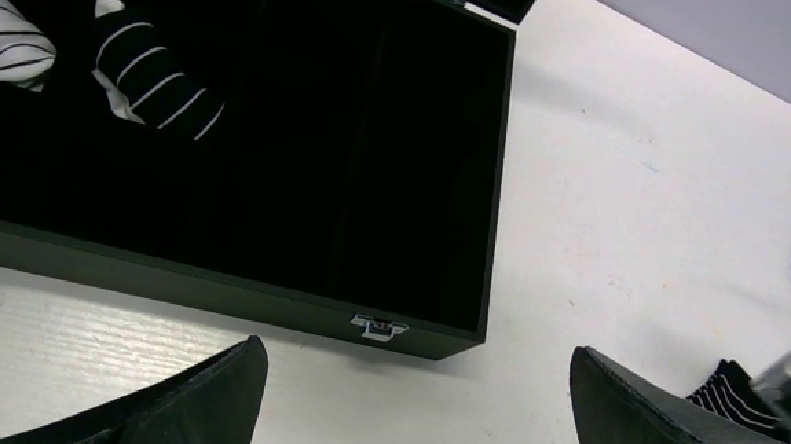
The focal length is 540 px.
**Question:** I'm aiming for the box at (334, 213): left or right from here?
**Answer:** left

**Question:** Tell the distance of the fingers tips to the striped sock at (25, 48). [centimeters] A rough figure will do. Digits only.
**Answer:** 30

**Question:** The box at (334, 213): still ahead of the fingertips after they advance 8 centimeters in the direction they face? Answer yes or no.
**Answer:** yes

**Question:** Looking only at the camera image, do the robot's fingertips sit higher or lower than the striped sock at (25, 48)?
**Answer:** lower

